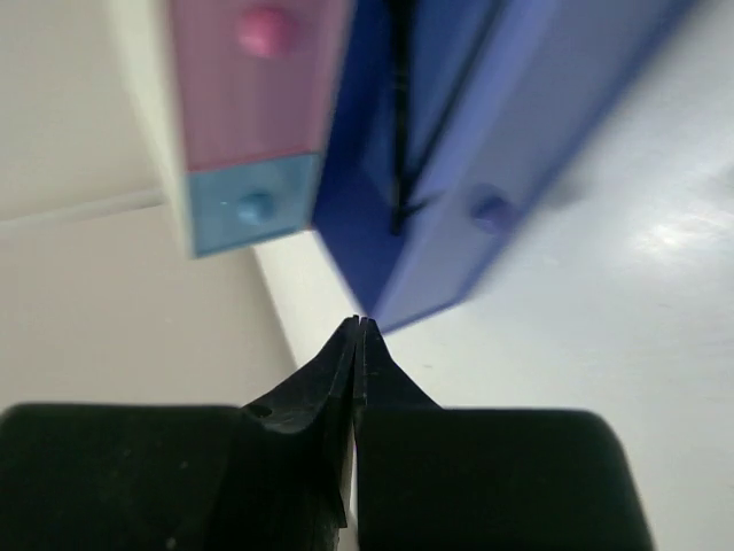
- Is the spot at 529,183 nearer to the camera than the spot at 671,129, or the other way round? Tell me briefly.
- Pretty sure it's the spot at 671,129.
- depth from camera for the spot at 279,39
Tell me briefly.
- I'd say 19.2 cm.
- How far back from the lens is the spot at 335,74? Tell me briefly.
- 22.7 cm from the camera.
- The spot at 664,124: less than 10 cm from camera?
- no
- the camera and the spot at 264,284 more than 150 cm apart?
- no
